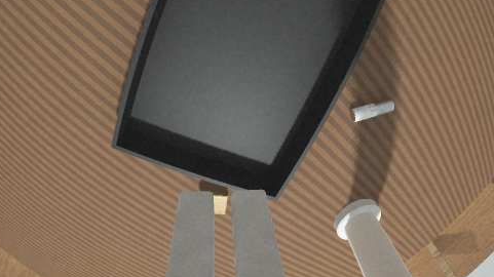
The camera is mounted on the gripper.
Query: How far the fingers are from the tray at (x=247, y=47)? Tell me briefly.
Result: That's about 238 mm.
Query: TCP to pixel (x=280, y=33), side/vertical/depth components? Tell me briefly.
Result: Shift 72 mm right, 38 mm up and 235 mm forward.
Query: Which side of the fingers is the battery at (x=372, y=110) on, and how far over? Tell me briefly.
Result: Estimate: 204 mm right.
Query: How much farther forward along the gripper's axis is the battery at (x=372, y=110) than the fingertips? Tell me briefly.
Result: 221 mm from the fingertips.
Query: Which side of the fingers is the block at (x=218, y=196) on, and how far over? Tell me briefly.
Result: About 5 mm left.
